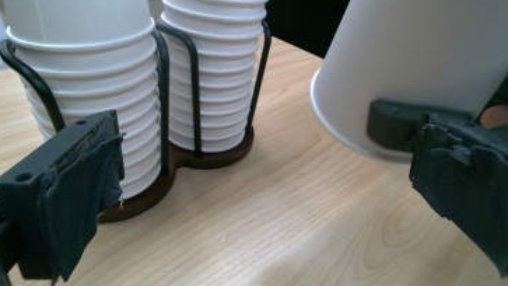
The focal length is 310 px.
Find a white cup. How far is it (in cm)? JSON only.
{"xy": [430, 55], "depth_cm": 11.9}
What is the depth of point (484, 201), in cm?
6.9
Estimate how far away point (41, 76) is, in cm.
16.9
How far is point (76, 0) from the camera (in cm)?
15.6
